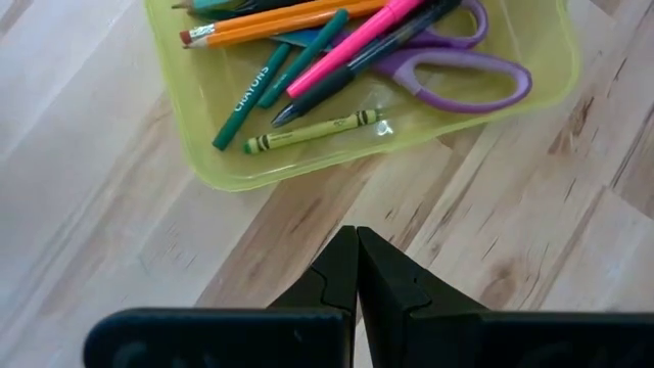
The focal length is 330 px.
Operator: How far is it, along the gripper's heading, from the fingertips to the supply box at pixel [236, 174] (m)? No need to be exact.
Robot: 0.09 m
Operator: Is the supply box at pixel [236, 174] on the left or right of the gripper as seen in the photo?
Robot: left
